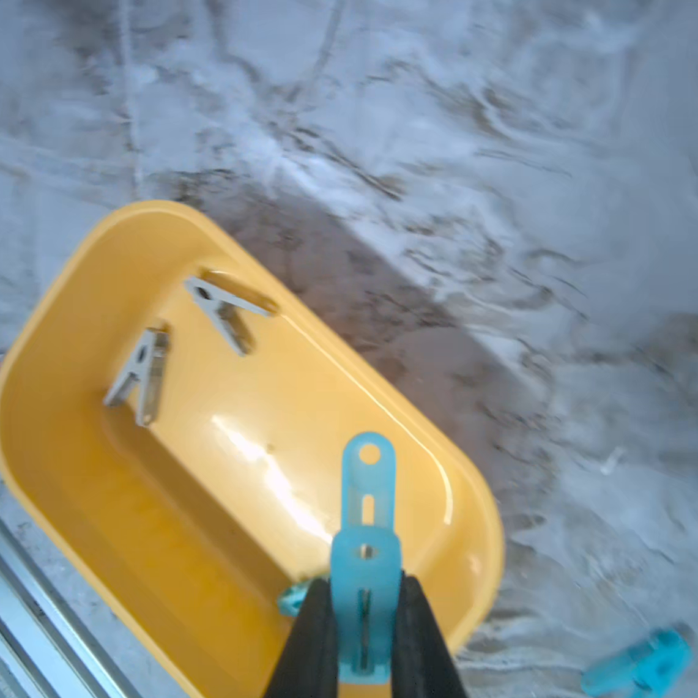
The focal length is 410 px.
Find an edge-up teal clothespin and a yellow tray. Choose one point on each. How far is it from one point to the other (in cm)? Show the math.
Edge-up teal clothespin: pixel (364, 549), depth: about 8.4 cm
Yellow tray: pixel (189, 511), depth: about 26.2 cm
Difference in the image plane: about 12.3 cm
Depth difference = 26.2 - 8.4 = 17.8 cm
Straight-line distance = sqrt(difference in the image plane^2 + depth difference^2) = sqrt(12.3^2 + 17.8^2) = 21.6 cm
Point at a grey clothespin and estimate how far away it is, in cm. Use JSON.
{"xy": [213, 299], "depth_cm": 25.3}
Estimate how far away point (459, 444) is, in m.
0.236
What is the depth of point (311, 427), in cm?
24.8
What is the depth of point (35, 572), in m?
0.283
